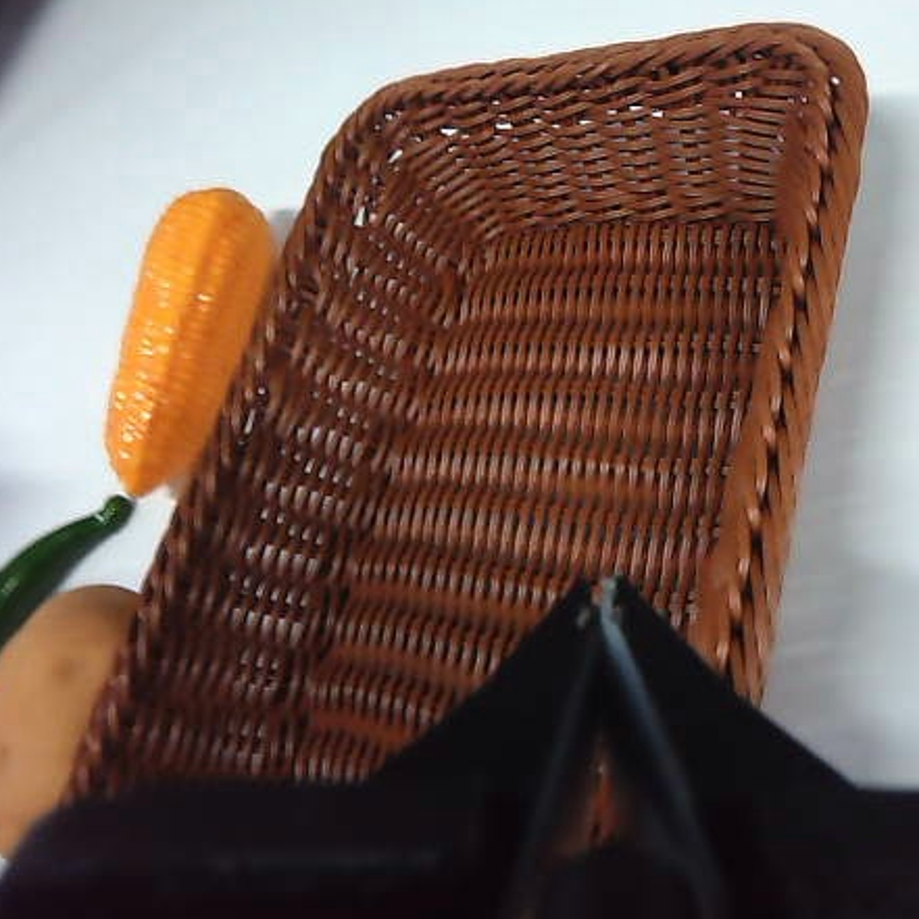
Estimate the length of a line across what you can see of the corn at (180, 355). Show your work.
Actual size ≈ 12.7 cm
Edges: (141, 495), (228, 190)
Apparent size = √((228 - 141)² + (495 - 190)²) = 317 px
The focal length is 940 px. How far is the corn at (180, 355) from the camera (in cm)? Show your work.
Depth = focal length × actual size / apparent size = 940 × 12.7 / 317 = 37.7 cm
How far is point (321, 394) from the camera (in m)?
0.329
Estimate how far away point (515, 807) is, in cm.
7.1
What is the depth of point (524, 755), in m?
0.083
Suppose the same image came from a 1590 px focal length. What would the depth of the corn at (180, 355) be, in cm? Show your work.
Depth = focal length × actual size / apparent size = 1590 × 12.7 / 317 = 63.7 cm
